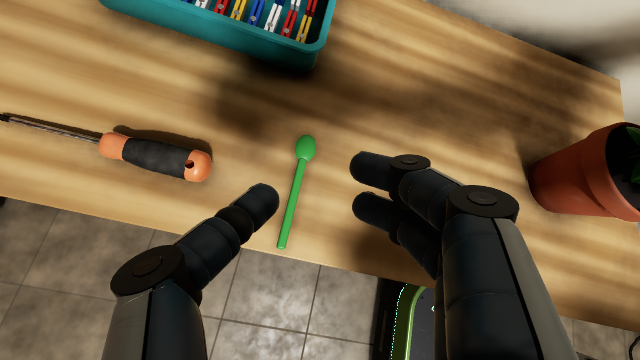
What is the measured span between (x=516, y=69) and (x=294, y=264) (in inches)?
35.94

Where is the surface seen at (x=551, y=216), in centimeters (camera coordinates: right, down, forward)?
(33.4, 5.3, 35.2)

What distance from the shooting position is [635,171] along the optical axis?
0.240 metres

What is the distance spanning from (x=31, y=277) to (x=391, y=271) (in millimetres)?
1211

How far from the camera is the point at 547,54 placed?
428 millimetres

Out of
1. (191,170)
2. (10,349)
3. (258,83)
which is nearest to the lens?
(191,170)

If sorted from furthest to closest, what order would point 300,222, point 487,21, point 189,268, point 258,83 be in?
point 487,21 > point 258,83 > point 300,222 > point 189,268

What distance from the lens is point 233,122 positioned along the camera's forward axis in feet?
0.941

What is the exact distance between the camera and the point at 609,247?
1.188 ft

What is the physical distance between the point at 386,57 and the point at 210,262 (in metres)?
0.364

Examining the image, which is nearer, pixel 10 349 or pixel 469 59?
pixel 469 59

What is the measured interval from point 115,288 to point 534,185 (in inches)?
17.92

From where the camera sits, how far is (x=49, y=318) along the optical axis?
81.3cm

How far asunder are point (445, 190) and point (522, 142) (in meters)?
0.402

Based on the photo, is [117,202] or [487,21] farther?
[487,21]

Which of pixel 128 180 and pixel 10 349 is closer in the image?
pixel 128 180

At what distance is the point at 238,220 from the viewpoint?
0.332 feet

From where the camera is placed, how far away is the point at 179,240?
3.43 inches

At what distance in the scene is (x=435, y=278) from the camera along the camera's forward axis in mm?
90

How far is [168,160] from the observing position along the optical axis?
23.5 centimetres

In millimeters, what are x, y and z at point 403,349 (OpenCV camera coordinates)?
(269, 547, 788)

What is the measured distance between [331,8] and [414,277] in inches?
13.17

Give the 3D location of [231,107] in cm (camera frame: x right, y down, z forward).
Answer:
(-10.5, -8.6, 29.0)
